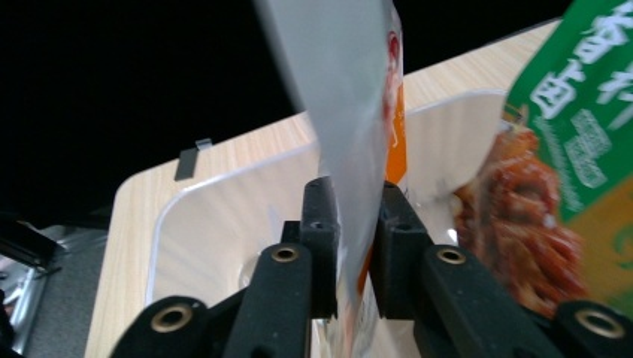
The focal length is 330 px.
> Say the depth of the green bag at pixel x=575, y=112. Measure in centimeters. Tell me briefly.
Close to 14.2 cm.
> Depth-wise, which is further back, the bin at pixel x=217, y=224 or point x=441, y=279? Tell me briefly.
Looks like the bin at pixel x=217, y=224.
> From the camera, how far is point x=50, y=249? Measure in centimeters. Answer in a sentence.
I'd say 117.4 cm.
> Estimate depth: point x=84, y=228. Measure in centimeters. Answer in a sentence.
The camera is 125.1 cm from point x=84, y=228.
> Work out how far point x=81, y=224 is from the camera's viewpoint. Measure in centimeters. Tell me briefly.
Close to 113.0 cm.
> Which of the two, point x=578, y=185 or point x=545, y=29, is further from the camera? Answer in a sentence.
Point x=545, y=29 is further away.
